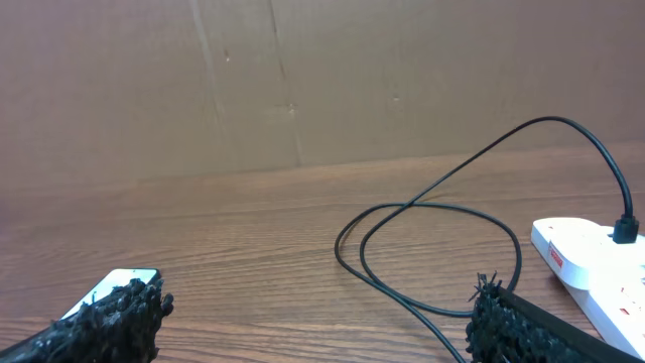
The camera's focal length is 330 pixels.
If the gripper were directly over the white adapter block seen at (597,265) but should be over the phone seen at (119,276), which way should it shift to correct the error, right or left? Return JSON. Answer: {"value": "left"}
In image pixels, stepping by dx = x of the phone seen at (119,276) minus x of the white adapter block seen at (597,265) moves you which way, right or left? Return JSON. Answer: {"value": "left"}
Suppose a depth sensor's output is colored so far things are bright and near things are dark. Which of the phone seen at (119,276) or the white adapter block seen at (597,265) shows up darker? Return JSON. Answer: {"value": "the white adapter block"}
